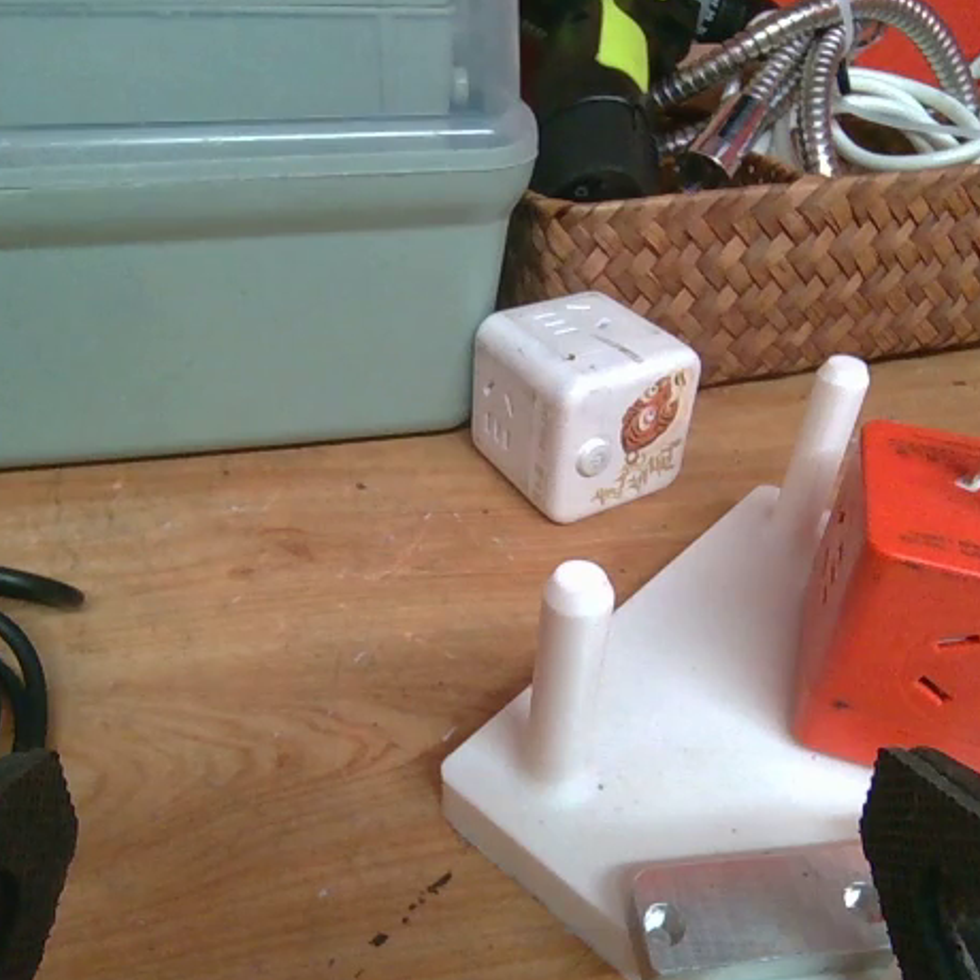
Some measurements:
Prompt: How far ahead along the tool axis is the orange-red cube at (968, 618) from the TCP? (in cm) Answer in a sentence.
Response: Only counting the approach direction, the orange-red cube at (968, 618) is forward of the fingertip plane by 6.5 cm.

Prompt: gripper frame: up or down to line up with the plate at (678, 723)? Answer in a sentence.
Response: In the tool frame, the vertical direction toward the plate at (678, 723) is down.

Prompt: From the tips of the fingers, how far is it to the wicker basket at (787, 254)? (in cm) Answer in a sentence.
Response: The straight-line distance between the gripper tips and the wicker basket at (787, 254) is 29.1 cm.

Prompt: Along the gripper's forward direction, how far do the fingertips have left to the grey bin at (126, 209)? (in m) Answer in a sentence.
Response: In the pointing direction, the distance still to close between the jaws and the grey bin at (126, 209) is 0.178 m.

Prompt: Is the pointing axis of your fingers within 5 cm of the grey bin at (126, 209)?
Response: no

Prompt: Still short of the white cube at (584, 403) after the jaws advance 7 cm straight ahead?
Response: yes

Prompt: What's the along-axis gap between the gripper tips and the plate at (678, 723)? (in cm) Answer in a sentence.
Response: To be level with the plate at (678, 723), the gripper must still advance 8.8 cm.

